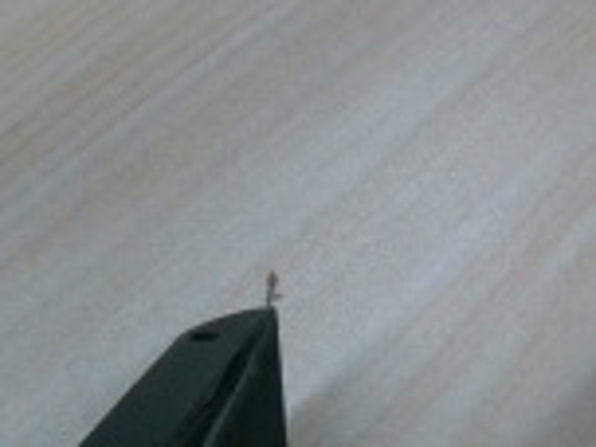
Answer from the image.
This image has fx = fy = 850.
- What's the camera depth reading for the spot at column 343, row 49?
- Roughly 14.1 centimeters.
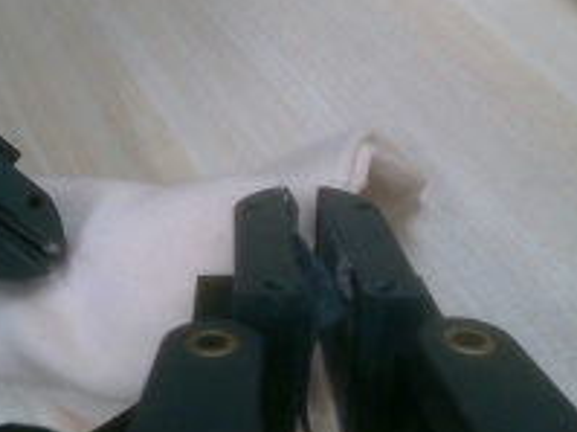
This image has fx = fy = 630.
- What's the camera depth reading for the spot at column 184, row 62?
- Roughly 17.4 centimeters.
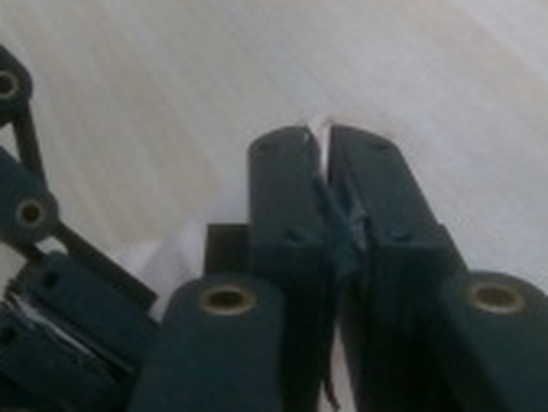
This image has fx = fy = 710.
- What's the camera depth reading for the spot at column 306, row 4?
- Roughly 20.7 centimeters.
